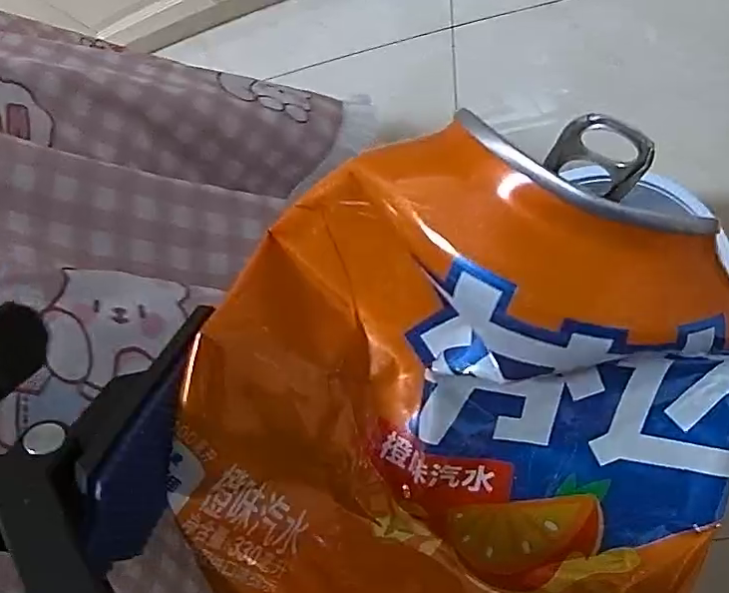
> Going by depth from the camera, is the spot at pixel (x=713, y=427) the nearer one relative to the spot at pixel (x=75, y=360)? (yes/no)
Yes.
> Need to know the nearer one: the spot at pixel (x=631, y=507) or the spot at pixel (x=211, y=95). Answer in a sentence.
It looks like the spot at pixel (x=631, y=507) is nearer.
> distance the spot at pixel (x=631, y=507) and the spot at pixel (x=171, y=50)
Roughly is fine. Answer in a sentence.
I get 138 centimeters.
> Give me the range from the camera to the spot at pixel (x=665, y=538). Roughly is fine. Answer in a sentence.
The spot at pixel (x=665, y=538) sits about 8 centimeters away.
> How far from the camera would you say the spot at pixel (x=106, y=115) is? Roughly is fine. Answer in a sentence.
The spot at pixel (x=106, y=115) sits about 35 centimeters away.
